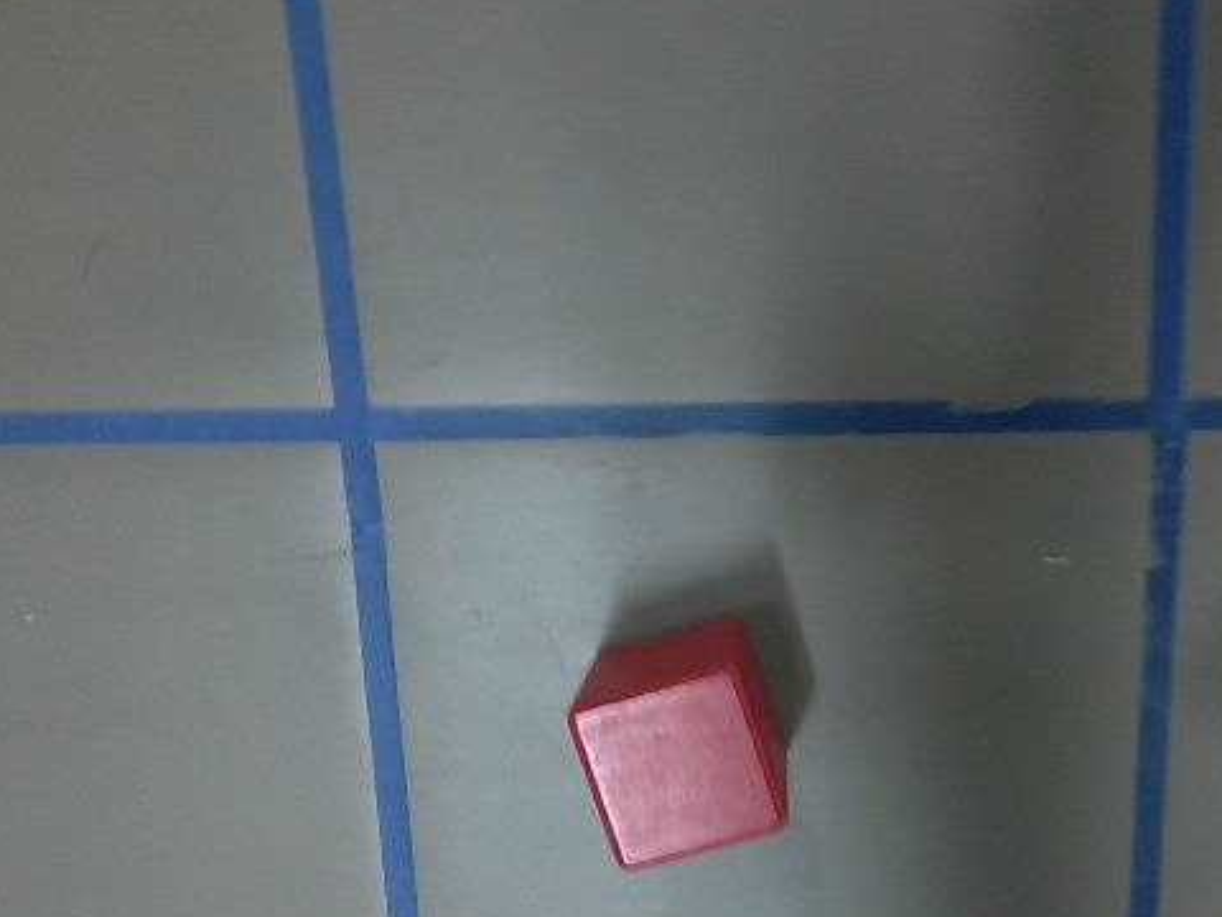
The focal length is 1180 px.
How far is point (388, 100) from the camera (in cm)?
29.8
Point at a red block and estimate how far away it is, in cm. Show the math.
Pixel: (675, 727)
Endpoints: (652, 641), (709, 849)
Size in the image = sqrt((709 - 652)^2 + (849 - 641)^2) = 216 px
Actual size ≈ 5.8 cm
Depth = focal length * actual size / size in the image = 1180 * 5.8 / 216 = 31.7 cm
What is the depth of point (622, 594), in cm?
32.9
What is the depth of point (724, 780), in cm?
30.8
